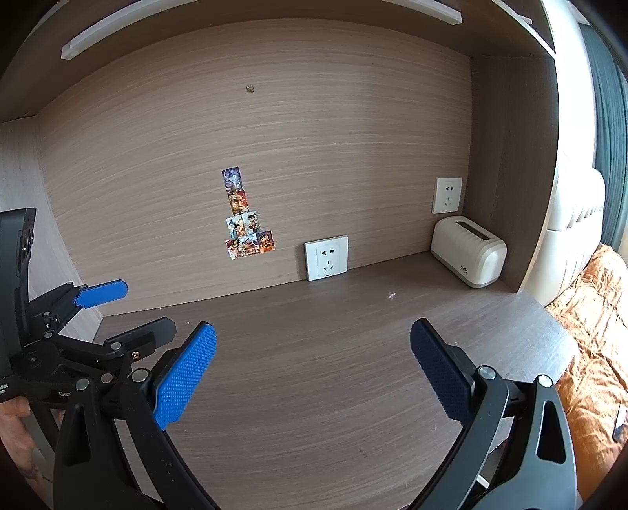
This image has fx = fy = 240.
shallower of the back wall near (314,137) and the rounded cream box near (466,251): the back wall
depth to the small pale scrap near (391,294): 433 millimetres
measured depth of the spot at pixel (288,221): 419 millimetres
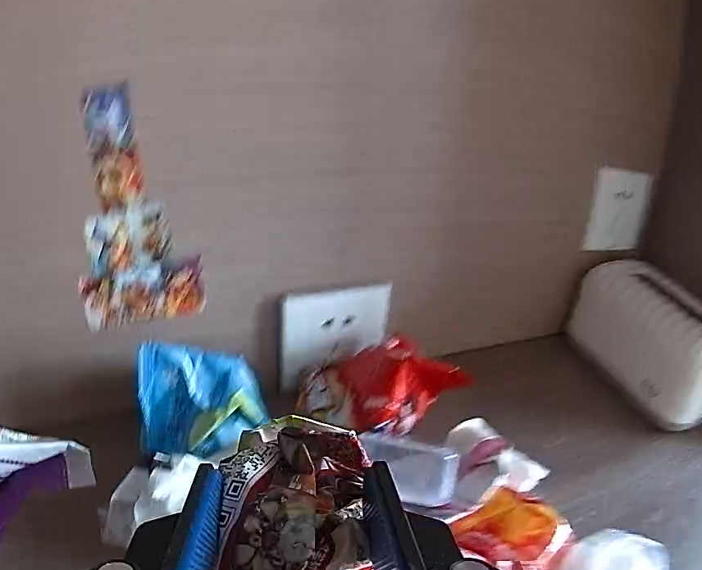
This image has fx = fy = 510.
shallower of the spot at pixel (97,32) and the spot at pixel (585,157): the spot at pixel (97,32)
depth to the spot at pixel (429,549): 79 millimetres
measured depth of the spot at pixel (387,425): 332 millimetres
